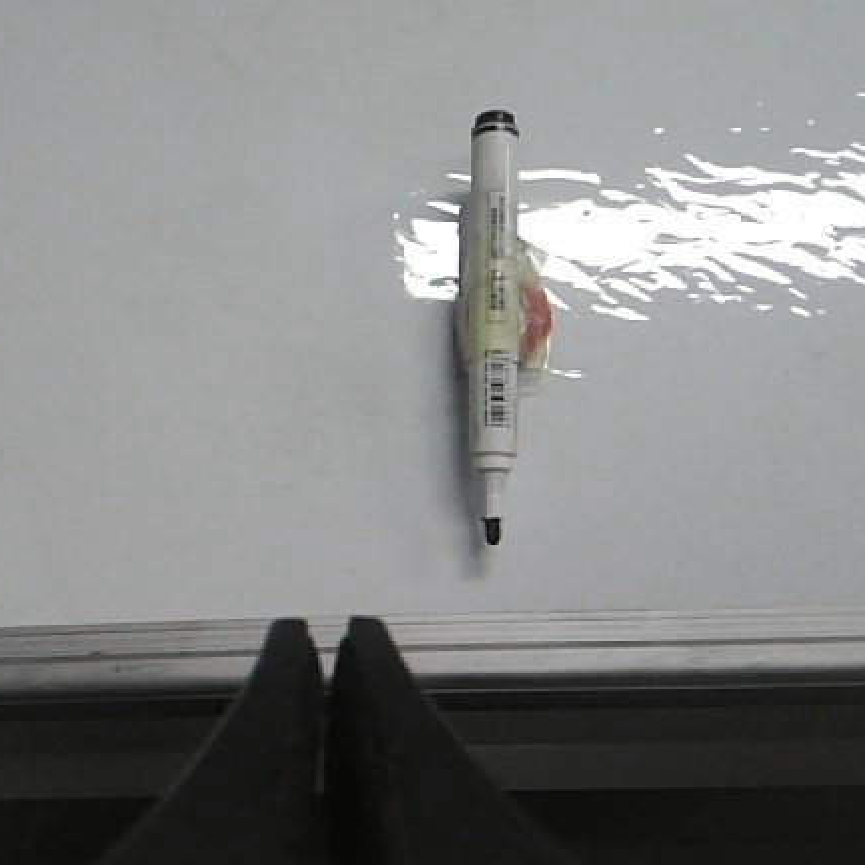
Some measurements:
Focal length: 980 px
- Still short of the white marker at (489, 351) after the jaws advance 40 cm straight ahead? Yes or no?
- no
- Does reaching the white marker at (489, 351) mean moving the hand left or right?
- right
